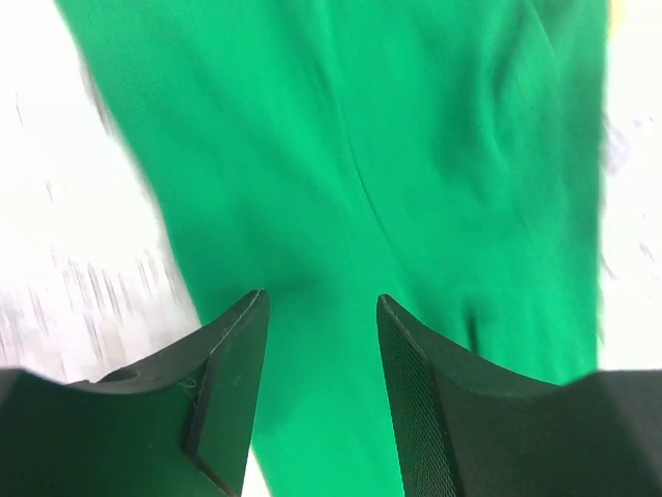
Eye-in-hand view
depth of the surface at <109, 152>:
13.4 cm.
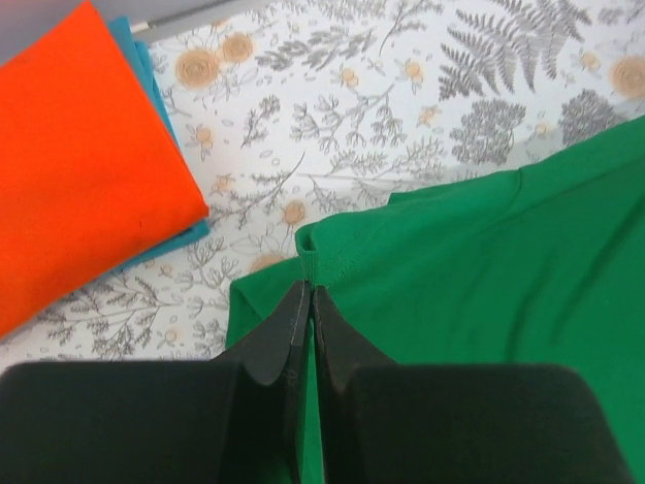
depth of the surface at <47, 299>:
30.0 cm.
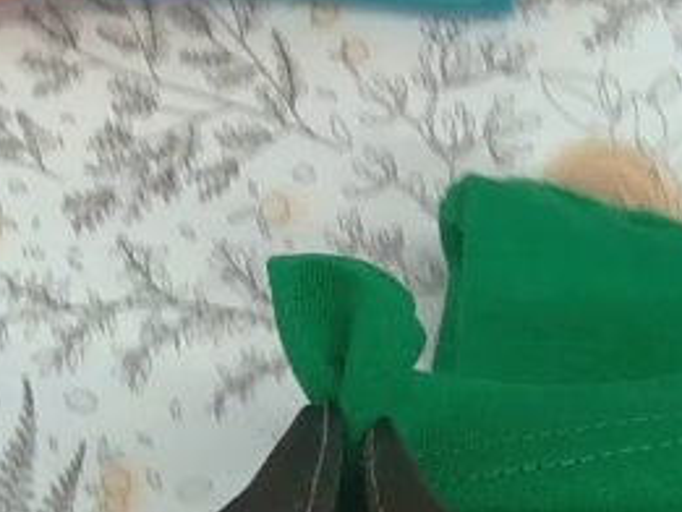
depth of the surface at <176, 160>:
32.2 cm.
